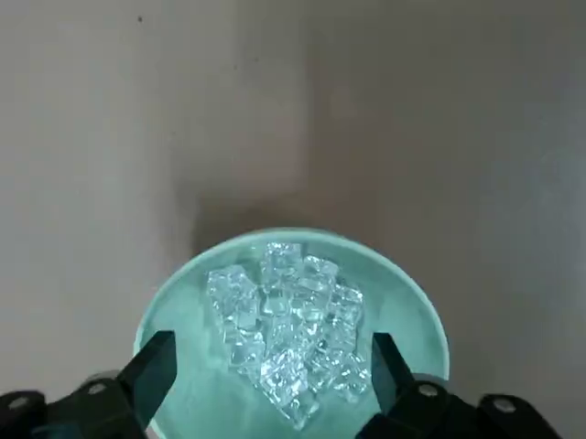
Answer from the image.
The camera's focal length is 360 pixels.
> Is the spot at pixel column 512, row 402 further away from the camera than the pale green bowl at pixel column 175, row 303?
[A] No
[B] Yes
A
> Now find how far the pale green bowl at pixel column 175, row 303 is from the spot at pixel column 430, row 115.
[A] 31 centimetres
[B] 7 centimetres
[C] 15 centimetres
[D] 63 centimetres
C
> Is the spot at pixel column 374, row 419 at less than 4 centimetres from the camera?
[A] Yes
[B] No
B
> Quick check: how far is the spot at pixel column 254, row 330 from the spot at pixel column 452, row 401?
[A] 7 centimetres
[B] 11 centimetres
[C] 3 centimetres
[D] 4 centimetres
B
> What distance is there between the spot at pixel column 512, row 402 and the spot at pixel column 98, row 314?
[A] 37 centimetres
[B] 20 centimetres
[C] 69 centimetres
[D] 128 centimetres
B
> In terms of distance from the camera, by what margin does the spot at pixel column 98, row 314 exceed the spot at pixel column 154, row 114?
[A] 3 centimetres
[B] 6 centimetres
A
